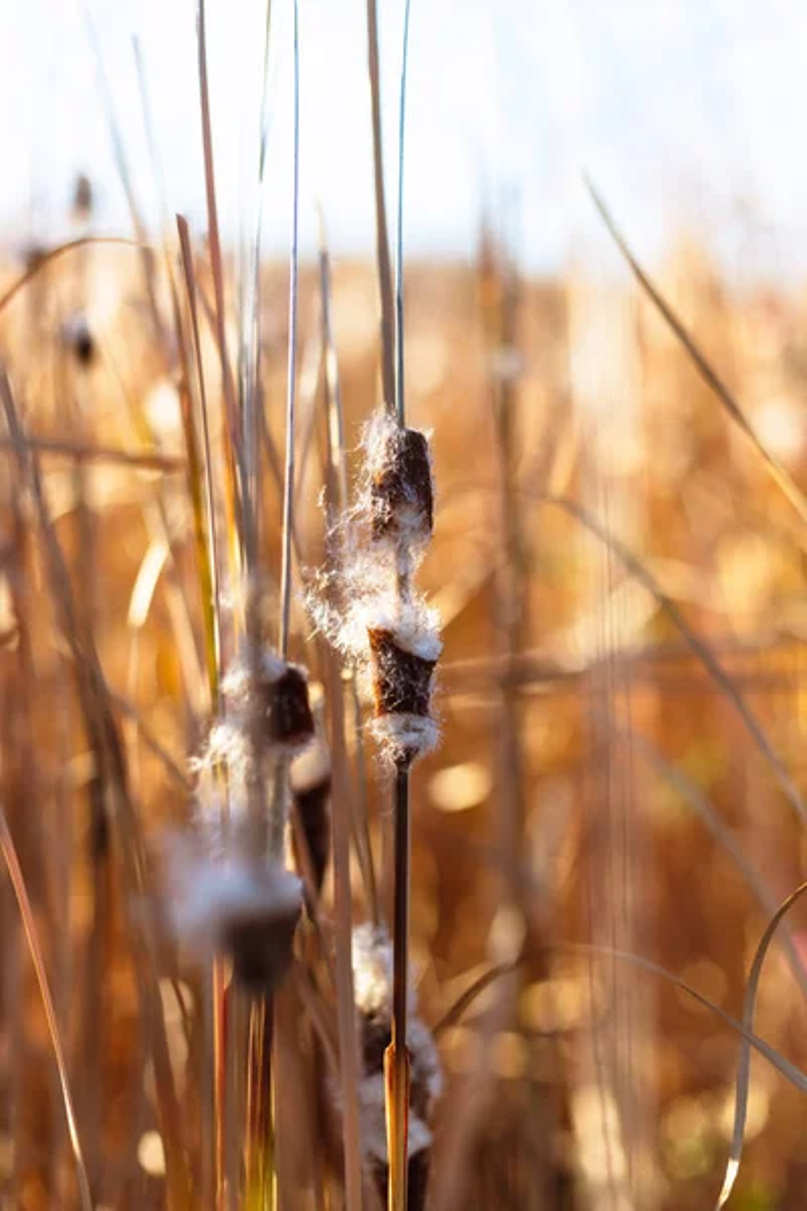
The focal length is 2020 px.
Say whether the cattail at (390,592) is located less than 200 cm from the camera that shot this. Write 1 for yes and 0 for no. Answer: 1
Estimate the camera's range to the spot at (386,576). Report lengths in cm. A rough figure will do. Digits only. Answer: 84
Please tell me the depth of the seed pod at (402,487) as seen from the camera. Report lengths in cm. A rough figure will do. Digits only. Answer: 81
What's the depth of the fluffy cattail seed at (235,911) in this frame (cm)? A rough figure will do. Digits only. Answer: 72
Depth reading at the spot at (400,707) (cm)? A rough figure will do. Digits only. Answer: 82
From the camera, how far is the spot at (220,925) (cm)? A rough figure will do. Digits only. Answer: 73
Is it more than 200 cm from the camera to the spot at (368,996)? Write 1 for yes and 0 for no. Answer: 0
